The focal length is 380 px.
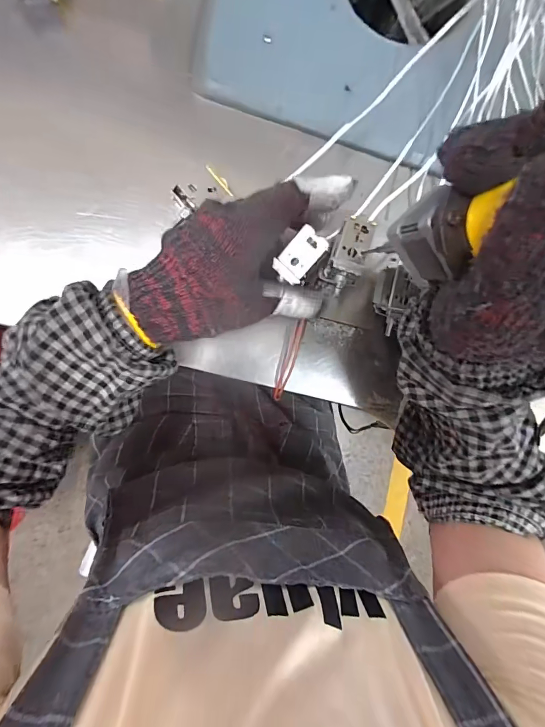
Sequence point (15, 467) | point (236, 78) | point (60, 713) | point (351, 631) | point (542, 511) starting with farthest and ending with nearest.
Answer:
point (236, 78), point (542, 511), point (15, 467), point (351, 631), point (60, 713)

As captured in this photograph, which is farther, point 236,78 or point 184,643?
point 236,78

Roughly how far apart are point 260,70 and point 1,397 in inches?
13.03

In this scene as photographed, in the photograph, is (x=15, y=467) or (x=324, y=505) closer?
(x=15, y=467)

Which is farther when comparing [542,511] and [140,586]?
[542,511]

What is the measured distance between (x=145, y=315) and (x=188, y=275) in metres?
0.038

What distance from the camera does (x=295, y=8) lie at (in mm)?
327

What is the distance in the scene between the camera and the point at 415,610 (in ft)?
0.813

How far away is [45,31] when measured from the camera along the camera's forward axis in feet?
1.146

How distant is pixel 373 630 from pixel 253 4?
48.3cm

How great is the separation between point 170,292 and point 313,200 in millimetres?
111

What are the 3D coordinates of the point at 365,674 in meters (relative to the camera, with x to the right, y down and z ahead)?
(0.050, 0.168, 0.205)

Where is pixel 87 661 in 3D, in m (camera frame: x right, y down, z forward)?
(-0.094, 0.151, 0.193)

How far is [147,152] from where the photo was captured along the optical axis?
44.4cm

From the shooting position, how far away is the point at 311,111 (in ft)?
1.095

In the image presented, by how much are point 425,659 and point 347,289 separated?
26.6 centimetres

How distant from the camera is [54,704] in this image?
17.2 cm

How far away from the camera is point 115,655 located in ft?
0.645

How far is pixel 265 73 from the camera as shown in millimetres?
330

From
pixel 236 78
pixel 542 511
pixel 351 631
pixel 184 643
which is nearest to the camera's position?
pixel 184 643

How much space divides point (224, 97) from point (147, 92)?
13.8 centimetres

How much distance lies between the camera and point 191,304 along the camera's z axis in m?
0.247

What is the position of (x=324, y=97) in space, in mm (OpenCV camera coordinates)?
(46, -233, 334)
